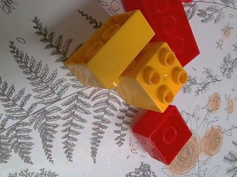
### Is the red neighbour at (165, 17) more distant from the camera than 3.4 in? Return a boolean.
true

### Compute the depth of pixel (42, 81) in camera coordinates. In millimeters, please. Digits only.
157

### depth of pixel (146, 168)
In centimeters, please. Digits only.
21.0

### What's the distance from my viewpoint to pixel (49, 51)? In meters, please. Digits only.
0.158

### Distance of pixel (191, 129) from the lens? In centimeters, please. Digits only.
23.4

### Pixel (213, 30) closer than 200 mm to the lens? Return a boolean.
false

